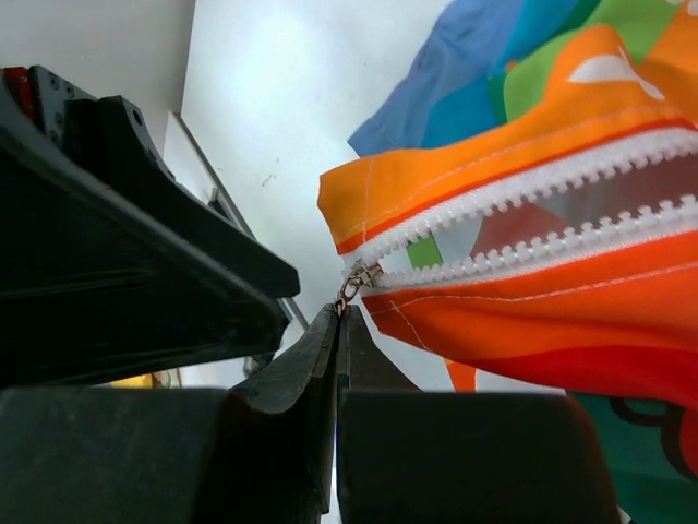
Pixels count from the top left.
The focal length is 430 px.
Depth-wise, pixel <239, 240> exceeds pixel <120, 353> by 87mm.
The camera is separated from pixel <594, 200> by 111mm.
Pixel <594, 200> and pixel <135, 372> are 127mm apart.
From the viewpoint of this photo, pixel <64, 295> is 106mm away.
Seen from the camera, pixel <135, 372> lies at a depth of 108mm.
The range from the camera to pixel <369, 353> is 99mm.
